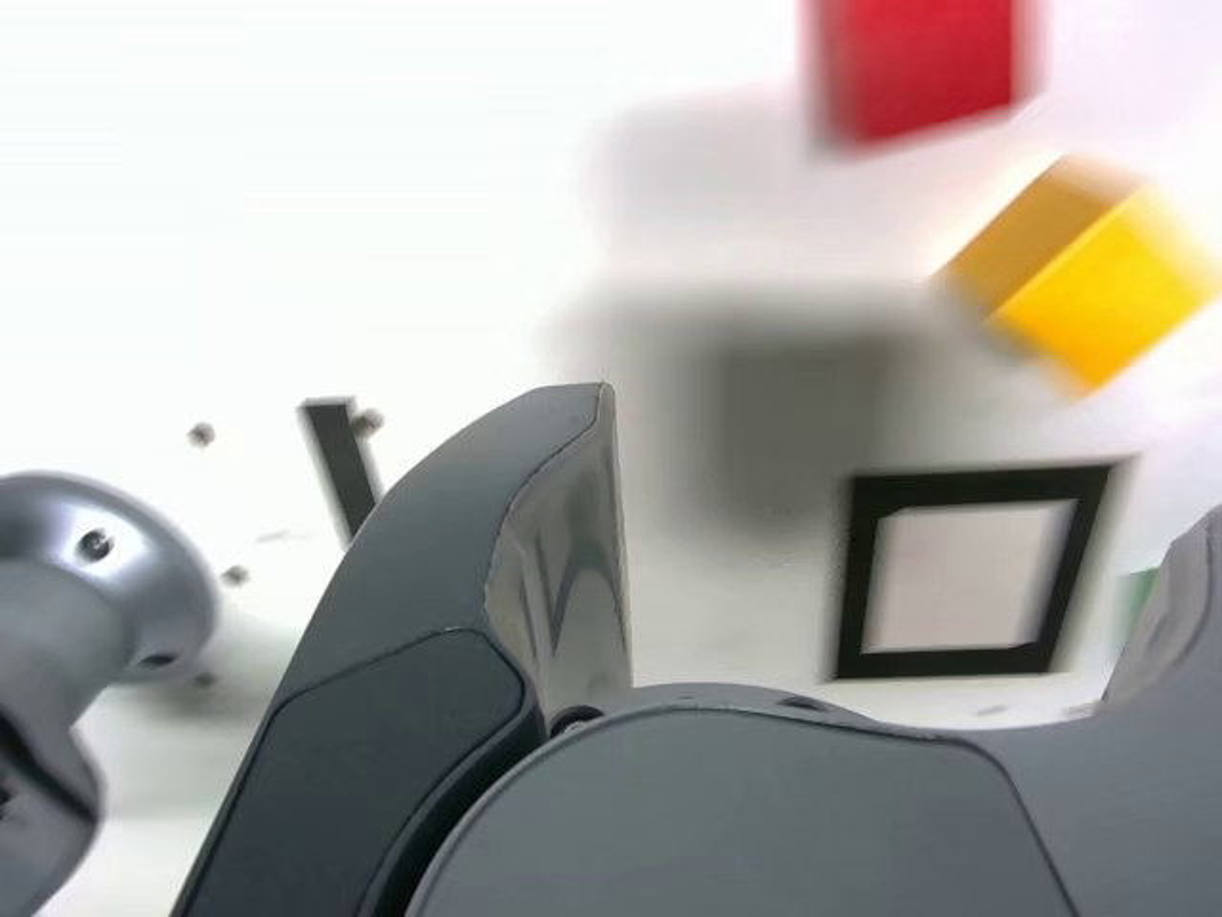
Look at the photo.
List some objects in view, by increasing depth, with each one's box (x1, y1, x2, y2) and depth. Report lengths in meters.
yellow cube: [943, 157, 1218, 388], 0.182 m
black square frame: [834, 464, 1115, 680], 0.270 m

